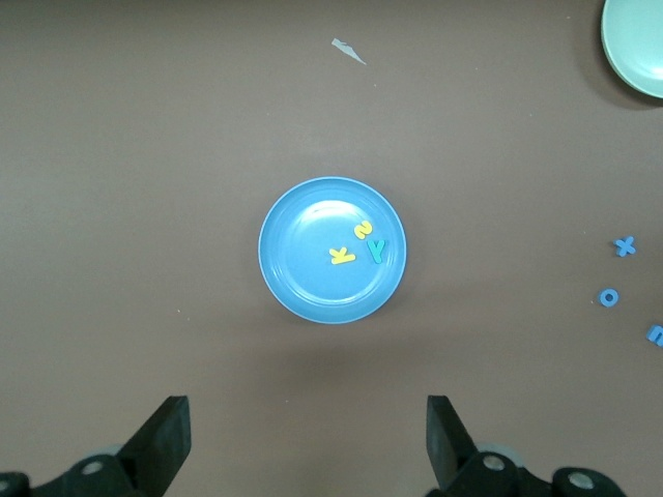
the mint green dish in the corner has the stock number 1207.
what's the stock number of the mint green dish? its stock number is 1207.
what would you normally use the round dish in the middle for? serving food
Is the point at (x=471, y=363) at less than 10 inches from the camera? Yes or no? No
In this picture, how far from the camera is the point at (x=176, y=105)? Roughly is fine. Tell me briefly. 21 inches, roughly.
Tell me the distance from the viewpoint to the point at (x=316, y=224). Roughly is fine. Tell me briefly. Somewhere near 22 inches.
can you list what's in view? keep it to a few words two dishes, small colourful letters, a white scrap, gripper fingers
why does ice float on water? ice floats because it's less dense than liquid water.
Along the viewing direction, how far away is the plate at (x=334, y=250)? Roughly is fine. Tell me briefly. I'd say 22 inches.
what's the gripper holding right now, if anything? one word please nothing
